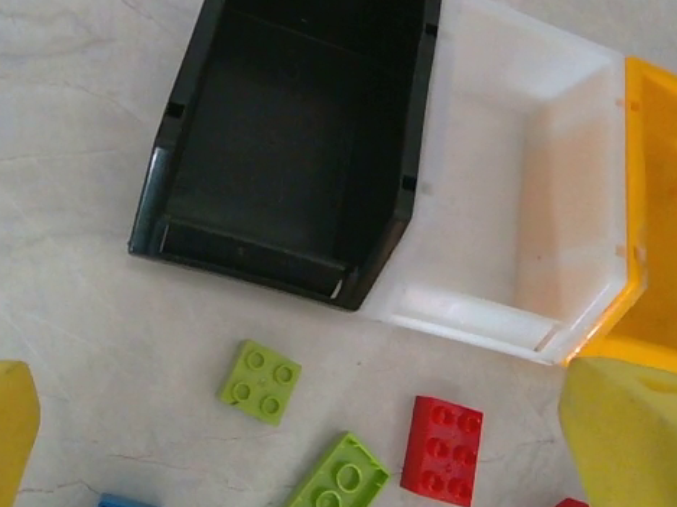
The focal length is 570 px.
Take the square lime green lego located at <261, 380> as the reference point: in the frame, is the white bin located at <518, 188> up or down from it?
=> up
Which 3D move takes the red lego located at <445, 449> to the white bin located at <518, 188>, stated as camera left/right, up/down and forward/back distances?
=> right by 7.2 centimeters; up by 13.4 centimeters; forward by 8.6 centimeters
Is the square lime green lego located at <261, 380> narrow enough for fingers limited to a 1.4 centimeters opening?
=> no
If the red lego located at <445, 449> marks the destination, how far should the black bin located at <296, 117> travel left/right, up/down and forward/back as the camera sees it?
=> right by 7.7 centimeters; down by 17.8 centimeters; back by 5.3 centimeters
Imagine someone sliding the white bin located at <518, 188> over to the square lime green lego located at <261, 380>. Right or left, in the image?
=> left
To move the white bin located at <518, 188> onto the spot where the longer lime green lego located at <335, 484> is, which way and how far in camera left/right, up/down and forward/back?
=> left by 13.0 centimeters; down by 14.7 centimeters; back by 9.6 centimeters
